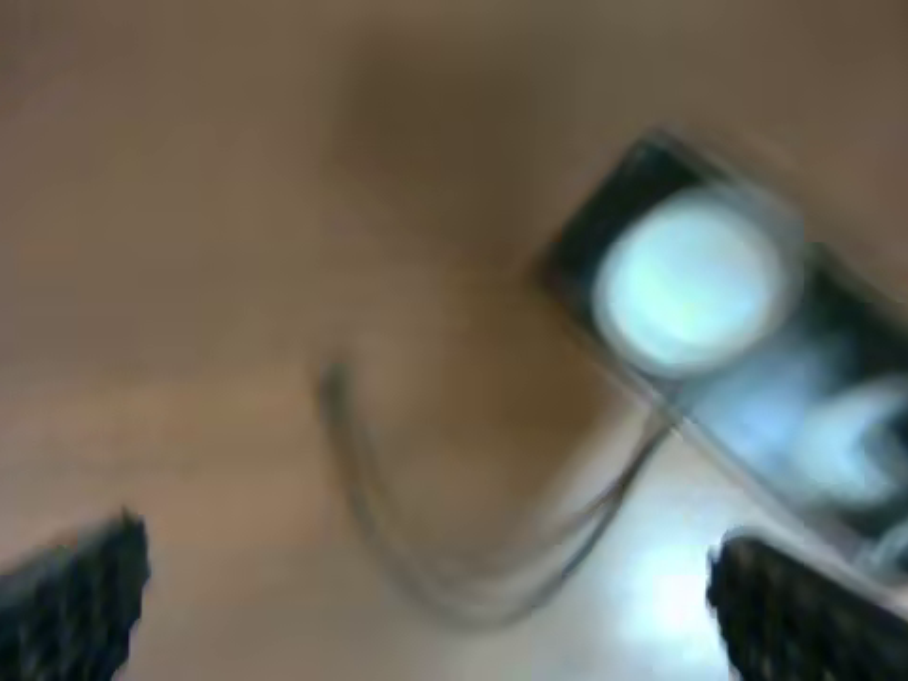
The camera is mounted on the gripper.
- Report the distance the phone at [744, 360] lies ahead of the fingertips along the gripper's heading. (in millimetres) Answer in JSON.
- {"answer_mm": 112}
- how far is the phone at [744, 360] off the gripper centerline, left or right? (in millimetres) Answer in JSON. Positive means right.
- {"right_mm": 103}
